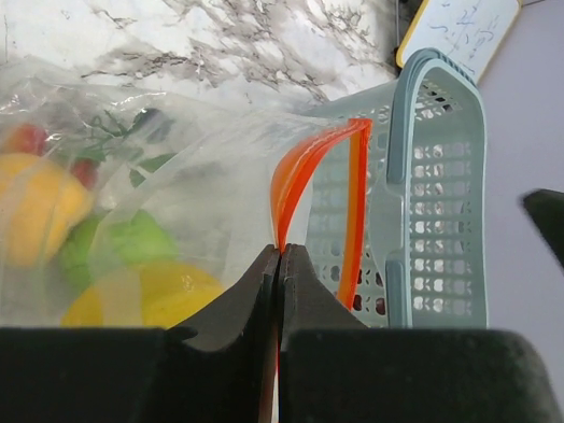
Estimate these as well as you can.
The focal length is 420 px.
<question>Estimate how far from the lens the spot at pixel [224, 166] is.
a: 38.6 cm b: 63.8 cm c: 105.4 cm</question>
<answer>a</answer>
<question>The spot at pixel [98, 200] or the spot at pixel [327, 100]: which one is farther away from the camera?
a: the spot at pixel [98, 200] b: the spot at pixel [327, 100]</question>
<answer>b</answer>
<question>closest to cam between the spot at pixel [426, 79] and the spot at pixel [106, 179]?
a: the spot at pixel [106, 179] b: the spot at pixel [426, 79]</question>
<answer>a</answer>
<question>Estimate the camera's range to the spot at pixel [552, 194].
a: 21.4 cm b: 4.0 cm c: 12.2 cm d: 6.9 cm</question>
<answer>a</answer>
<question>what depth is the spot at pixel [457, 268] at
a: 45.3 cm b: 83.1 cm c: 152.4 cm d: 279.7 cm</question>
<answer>a</answer>
